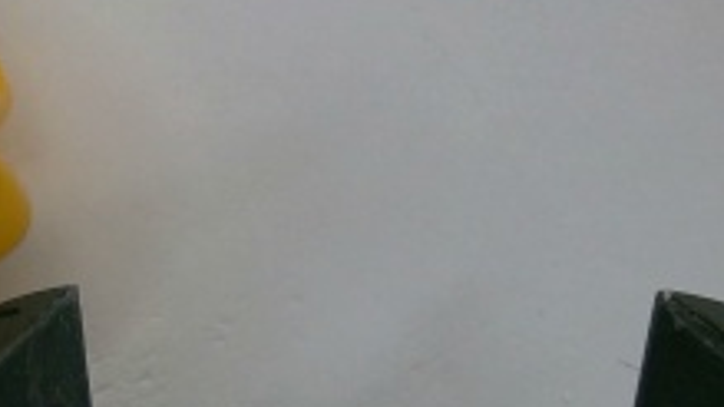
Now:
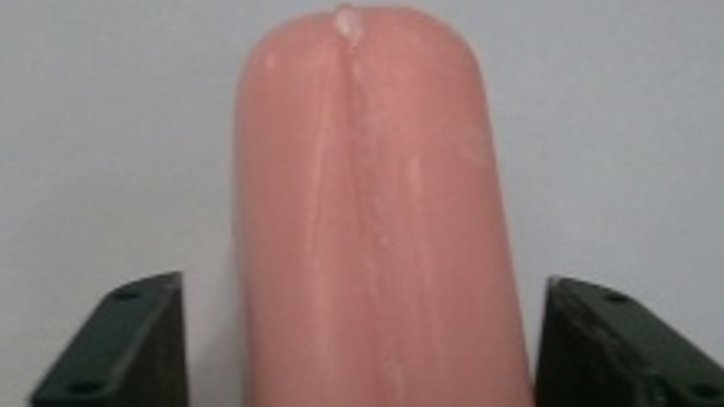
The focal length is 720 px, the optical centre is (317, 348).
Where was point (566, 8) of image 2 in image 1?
out of view
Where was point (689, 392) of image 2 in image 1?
on the gripper
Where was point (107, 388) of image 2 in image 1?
on the gripper
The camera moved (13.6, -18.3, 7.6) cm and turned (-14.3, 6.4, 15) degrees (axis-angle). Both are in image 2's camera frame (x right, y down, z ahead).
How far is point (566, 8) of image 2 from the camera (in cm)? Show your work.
Same point in image 1: out of view, so can't triangulate
Depth by eye ≈ 15.1 cm
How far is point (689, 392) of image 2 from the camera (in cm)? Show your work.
Same point in image 1: it moves with the camera, so can't triangulate
Depth by eye ≈ 7.3 cm
